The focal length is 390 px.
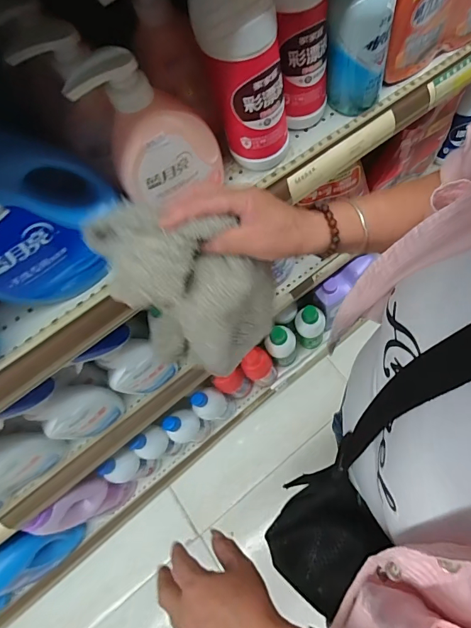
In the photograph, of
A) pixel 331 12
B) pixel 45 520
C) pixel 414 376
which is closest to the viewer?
pixel 414 376

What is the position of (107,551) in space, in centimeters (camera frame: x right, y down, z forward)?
(-31.6, 62.8, 122.1)

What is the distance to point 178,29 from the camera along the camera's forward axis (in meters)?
0.388

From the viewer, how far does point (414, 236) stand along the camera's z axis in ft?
0.897

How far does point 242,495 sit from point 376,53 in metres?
1.195

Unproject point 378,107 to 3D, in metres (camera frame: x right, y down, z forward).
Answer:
(0.196, -0.282, 0.475)

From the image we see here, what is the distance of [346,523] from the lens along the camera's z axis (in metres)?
0.377

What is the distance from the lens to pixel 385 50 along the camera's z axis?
0.397 m

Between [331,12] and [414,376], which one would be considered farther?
[331,12]

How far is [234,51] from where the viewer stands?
327mm

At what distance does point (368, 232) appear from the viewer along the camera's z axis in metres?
0.356

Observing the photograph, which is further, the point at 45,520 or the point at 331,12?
the point at 45,520

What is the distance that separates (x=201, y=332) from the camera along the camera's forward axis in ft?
1.223

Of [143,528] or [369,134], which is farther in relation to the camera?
[143,528]

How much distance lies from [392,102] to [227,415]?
0.836 m

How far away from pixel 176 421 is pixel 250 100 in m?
0.700

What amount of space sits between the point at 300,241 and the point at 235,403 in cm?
80.2

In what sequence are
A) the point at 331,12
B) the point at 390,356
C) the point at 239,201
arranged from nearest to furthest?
1. the point at 390,356
2. the point at 239,201
3. the point at 331,12

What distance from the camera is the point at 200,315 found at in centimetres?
35.9

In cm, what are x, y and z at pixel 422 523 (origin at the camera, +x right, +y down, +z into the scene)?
(10.2, 10.8, 20.2)

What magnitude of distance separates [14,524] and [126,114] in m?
0.741

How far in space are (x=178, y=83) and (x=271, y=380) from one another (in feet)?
2.609

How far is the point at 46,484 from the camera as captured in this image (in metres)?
0.807
